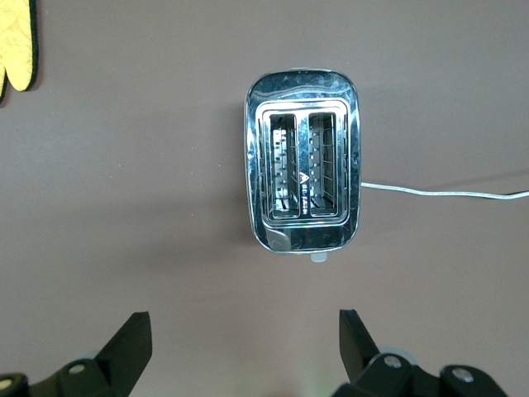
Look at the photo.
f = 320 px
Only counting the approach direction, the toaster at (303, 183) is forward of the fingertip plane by 0.281 m.
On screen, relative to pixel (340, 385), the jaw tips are higher.
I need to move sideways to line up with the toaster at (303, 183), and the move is 0.064 m right.
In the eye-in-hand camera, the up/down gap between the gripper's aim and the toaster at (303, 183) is 0.050 m up.
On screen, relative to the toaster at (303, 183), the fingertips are lower.
